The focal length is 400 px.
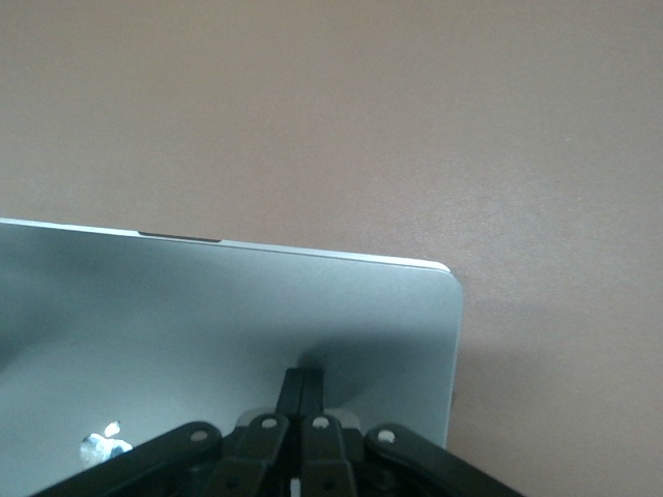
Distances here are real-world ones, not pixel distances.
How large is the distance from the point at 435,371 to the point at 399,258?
0.057 metres

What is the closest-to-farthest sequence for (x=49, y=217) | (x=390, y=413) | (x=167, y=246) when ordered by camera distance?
1. (x=390, y=413)
2. (x=167, y=246)
3. (x=49, y=217)

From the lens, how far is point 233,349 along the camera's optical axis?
8.12 inches

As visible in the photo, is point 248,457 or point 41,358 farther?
point 41,358

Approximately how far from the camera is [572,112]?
0.672 feet

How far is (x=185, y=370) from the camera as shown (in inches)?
8.23

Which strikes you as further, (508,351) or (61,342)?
(61,342)

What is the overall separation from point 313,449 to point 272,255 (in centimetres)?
11.9

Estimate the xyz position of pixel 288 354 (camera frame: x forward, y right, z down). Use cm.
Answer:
(20.1, -2.3, 5.2)

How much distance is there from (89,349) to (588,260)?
26.5cm

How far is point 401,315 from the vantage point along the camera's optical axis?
0.194 m

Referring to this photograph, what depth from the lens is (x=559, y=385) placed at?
18.9 centimetres

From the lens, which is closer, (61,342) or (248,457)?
(248,457)

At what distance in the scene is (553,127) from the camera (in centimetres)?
20.6

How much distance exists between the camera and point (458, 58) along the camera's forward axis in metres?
0.220

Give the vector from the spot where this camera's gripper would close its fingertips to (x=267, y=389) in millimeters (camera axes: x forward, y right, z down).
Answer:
(37, -23, 11)

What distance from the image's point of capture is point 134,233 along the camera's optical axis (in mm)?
227

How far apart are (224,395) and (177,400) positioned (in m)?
0.026

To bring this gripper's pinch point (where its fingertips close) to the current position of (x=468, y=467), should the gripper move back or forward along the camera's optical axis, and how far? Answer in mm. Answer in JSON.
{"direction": "back", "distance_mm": 66}

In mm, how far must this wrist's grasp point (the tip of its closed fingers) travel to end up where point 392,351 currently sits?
50

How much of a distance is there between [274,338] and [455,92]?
0.535 ft

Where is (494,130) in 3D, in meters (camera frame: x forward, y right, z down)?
(0.211, 0.085, -0.063)

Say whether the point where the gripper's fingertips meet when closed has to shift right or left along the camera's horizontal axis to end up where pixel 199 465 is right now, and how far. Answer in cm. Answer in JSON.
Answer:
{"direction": "left", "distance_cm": 2.4}

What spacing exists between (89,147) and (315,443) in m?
0.247

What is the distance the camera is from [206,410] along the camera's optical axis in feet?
0.673

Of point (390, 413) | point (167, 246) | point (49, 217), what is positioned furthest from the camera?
point (49, 217)

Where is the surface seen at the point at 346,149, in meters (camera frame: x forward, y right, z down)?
(0.225, 0.007, -0.056)
